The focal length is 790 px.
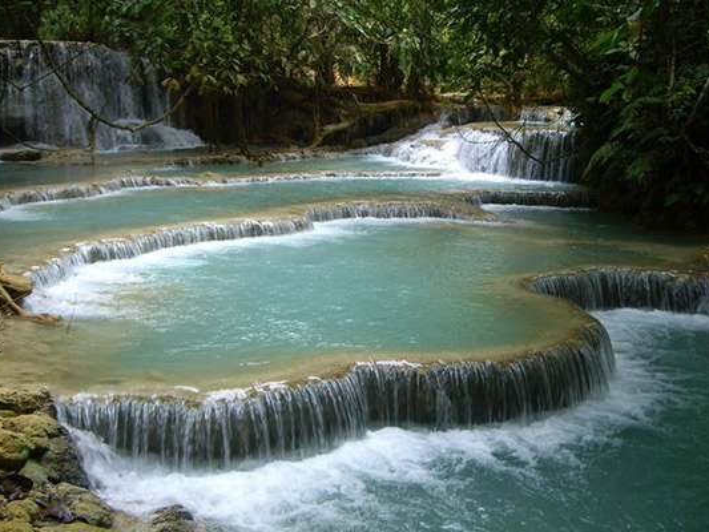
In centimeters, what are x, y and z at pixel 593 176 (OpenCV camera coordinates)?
(436, -163, 1436)

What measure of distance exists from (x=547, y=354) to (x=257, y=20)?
361cm

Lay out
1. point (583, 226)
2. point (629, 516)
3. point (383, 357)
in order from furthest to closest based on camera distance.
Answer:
point (583, 226)
point (383, 357)
point (629, 516)

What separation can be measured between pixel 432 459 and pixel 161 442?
6.31ft

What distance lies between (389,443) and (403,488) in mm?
640

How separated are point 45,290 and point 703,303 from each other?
720 centimetres

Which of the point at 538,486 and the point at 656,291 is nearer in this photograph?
the point at 538,486

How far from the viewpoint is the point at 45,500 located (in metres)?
4.48

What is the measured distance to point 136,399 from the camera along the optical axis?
18.2ft

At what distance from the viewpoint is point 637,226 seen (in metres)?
12.2

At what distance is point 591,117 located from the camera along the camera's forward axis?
1353cm

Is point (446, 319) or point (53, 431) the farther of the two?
point (446, 319)

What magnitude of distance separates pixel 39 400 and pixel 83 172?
12.0m

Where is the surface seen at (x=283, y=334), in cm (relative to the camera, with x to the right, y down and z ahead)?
(-63, 61, 705)

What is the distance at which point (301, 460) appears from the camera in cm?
572

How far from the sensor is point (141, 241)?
10187 mm

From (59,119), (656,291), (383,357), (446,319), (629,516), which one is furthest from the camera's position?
(59,119)

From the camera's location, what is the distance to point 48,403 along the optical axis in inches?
212

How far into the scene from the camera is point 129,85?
73.5ft

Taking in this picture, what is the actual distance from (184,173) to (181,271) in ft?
27.3

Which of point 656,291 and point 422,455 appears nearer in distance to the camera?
point 422,455

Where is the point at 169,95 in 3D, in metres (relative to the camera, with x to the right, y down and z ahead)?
(-5.46, -5.05, 23.45)

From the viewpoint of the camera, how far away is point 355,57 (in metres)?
7.21
